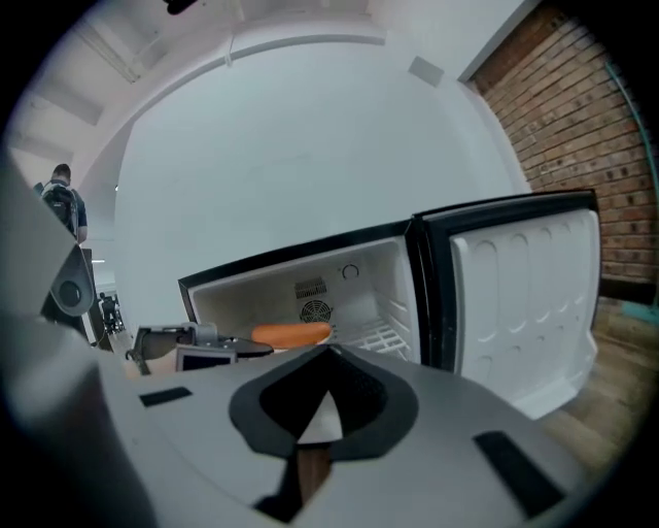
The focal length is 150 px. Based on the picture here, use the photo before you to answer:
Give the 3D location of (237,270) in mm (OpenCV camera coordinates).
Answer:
(-141, 9, 216)

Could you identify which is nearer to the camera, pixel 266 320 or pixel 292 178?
pixel 266 320

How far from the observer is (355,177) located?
57.3 centimetres

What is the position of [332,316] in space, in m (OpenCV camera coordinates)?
(0.005, 0.146, 0.428)

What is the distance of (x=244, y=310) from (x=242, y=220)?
1.181 ft

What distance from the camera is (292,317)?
0.43 metres

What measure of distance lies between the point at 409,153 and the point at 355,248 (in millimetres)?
694

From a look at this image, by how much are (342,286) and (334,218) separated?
0.914 feet

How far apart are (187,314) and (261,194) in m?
0.50

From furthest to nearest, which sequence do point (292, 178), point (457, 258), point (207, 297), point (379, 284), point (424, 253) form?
point (292, 178) > point (379, 284) > point (207, 297) > point (424, 253) > point (457, 258)

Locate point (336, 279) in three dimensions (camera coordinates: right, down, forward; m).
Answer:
(0.016, 0.043, 0.426)

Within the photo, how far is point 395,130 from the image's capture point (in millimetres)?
575

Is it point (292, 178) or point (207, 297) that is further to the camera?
point (292, 178)

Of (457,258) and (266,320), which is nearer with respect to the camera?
(457,258)

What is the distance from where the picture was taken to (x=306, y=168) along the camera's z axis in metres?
0.56

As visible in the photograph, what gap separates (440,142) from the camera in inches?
23.22

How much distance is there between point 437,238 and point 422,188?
598 mm

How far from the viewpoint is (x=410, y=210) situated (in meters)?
0.59

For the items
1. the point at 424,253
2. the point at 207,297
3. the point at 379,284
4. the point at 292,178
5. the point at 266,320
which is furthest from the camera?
the point at 292,178

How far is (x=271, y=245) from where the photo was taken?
564 millimetres

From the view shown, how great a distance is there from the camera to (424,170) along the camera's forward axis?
588mm

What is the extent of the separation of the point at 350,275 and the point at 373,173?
44.9cm

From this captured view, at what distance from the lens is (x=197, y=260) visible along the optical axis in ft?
1.80
